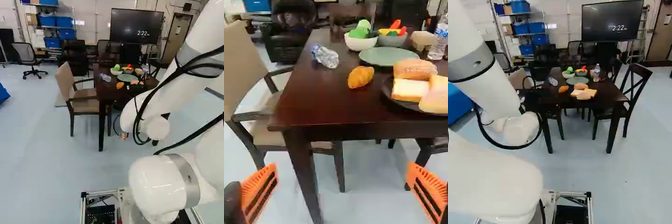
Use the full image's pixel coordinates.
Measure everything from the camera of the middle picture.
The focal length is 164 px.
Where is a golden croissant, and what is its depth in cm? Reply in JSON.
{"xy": [361, 76], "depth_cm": 49.9}
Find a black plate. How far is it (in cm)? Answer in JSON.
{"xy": [411, 106], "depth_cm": 40.7}
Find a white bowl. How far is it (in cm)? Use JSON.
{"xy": [361, 43], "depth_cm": 75.6}
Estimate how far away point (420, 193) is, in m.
0.152
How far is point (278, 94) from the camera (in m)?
1.032
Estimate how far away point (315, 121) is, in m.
0.383
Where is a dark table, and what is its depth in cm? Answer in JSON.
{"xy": [322, 108], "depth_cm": 42.2}
